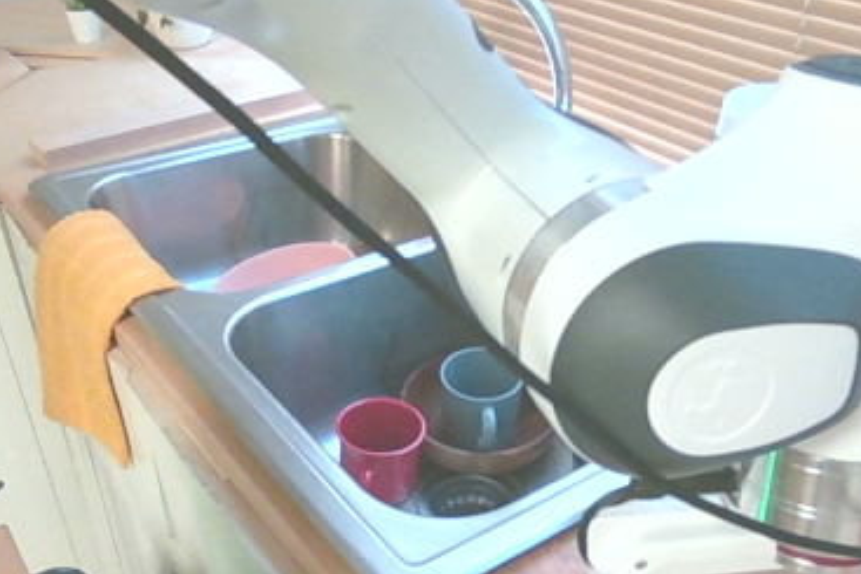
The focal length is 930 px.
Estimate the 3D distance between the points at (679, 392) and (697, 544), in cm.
12.2
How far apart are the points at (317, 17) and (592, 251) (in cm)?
12.0
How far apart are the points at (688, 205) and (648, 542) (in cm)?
15.3
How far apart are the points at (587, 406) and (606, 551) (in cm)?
12.9
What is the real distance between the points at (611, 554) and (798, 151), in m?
0.183
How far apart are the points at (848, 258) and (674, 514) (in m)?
0.143
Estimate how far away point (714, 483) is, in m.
0.384
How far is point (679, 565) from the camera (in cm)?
38.8
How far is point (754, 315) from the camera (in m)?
0.272
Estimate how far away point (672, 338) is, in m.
0.274
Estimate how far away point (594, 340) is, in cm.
28.2
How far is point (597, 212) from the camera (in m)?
0.307
